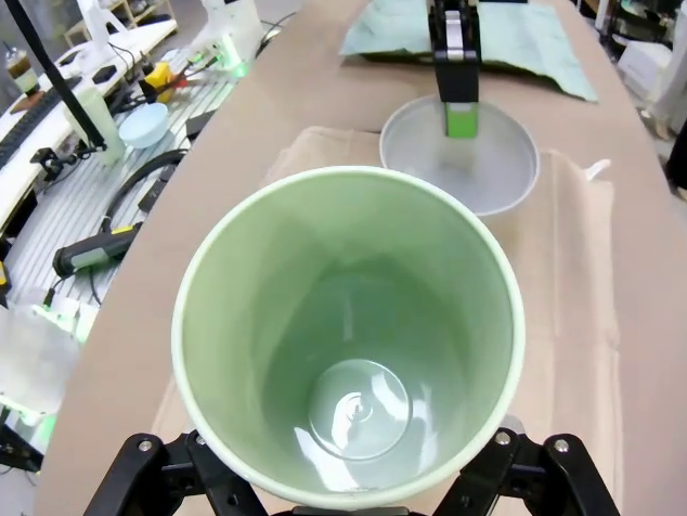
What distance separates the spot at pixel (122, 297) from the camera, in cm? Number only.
34.9
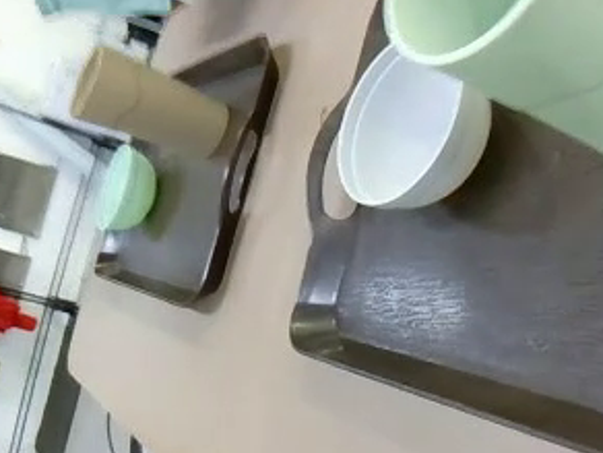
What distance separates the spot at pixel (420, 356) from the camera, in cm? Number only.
44.7
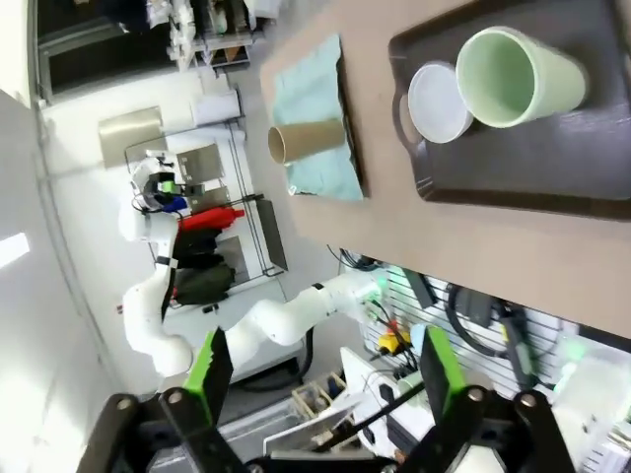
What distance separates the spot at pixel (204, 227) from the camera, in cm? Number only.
422.7
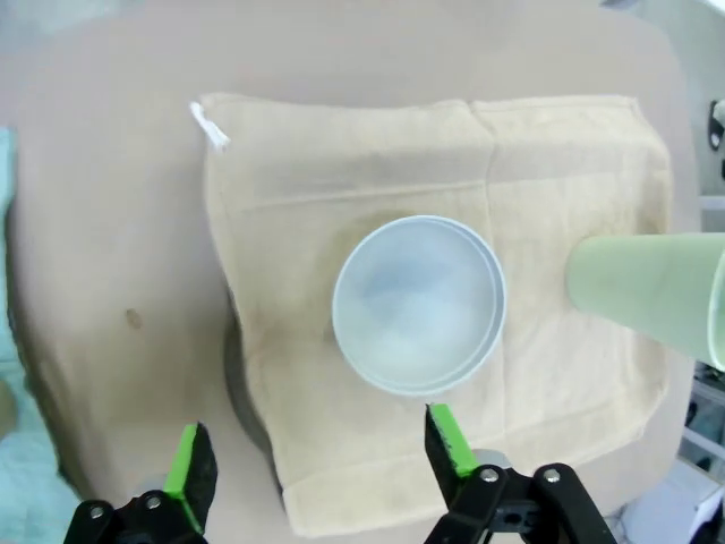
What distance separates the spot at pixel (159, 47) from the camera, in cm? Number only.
24.8
